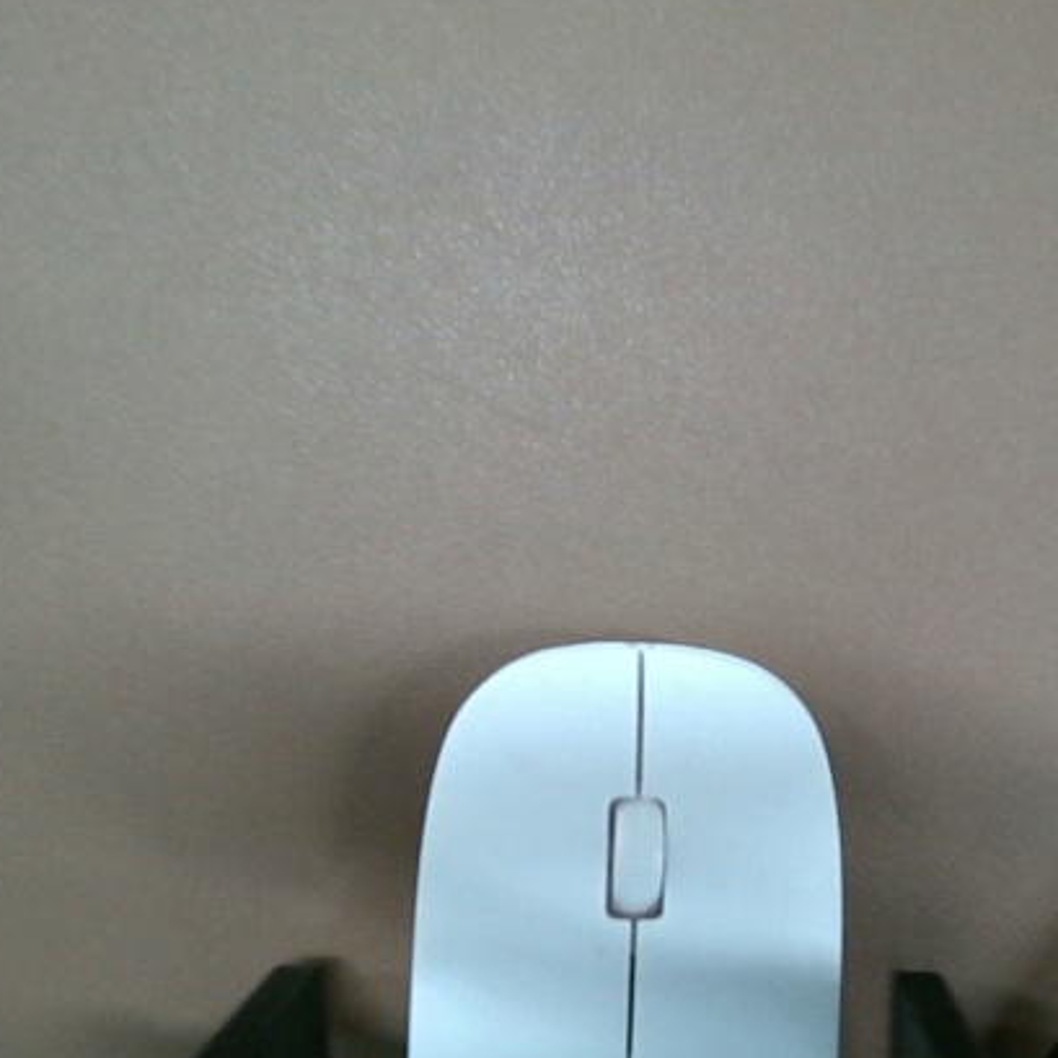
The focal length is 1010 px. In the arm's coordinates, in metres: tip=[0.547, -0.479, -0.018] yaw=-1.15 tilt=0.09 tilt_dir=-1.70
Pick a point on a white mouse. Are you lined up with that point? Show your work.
White mouse: at (627, 932)
Where the gripper would land: (610, 998)
Offset right in the image ~ 0.002 m
Offset up in the image ~ 0.024 m
Image right, in the arm's axes = (cos(yaw), sin(yaw)) = (cos(-1.15), sin(-1.15)) = (0.408, -0.913)
Image up, in the arm's axes = (-sin(yaw), cos(yaw)) = (0.913, 0.408)
Move = offset right * image right + offset up * image up = 0.002 * (0.408, -0.913) + 0.024 * (0.913, 0.408) = (0.023, 0.008) m
Target = tip + move = (0.547, -0.479) + (0.023, 0.008) = (0.570, -0.471) m
Length of the move = sqrt(0.023**2 + 0.008**2) = 0.024 m
Lined up (within 0.02 m)? 0.024 >= 0.02, so no
